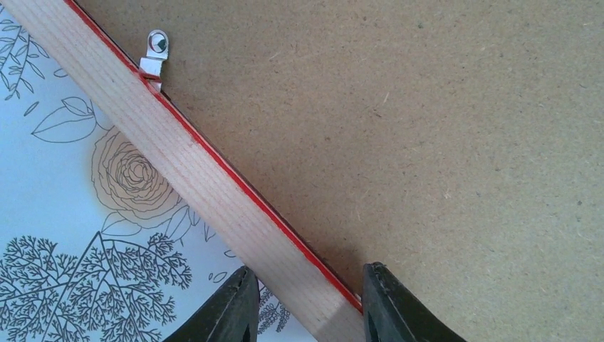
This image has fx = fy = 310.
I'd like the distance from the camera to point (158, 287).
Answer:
About 11.5 cm.
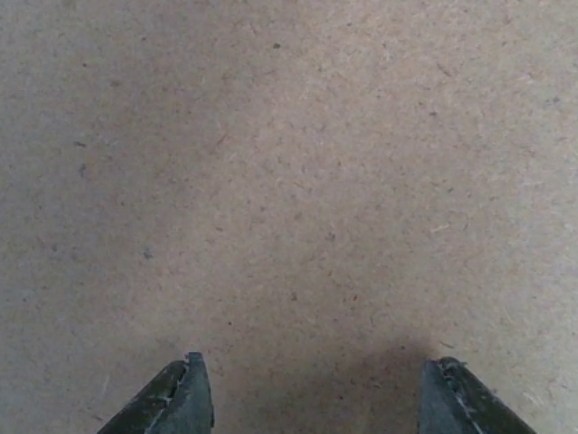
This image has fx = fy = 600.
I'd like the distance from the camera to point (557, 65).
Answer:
About 10.4 cm.
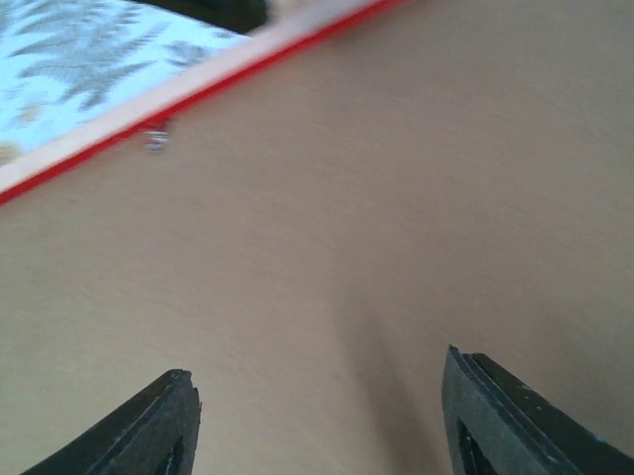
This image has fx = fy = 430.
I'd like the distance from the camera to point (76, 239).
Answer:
About 19.5 cm.
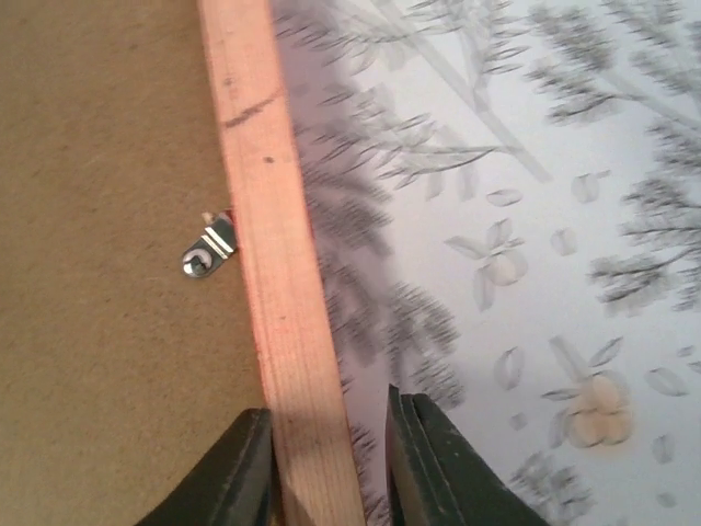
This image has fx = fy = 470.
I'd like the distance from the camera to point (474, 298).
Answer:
About 11.6 cm.
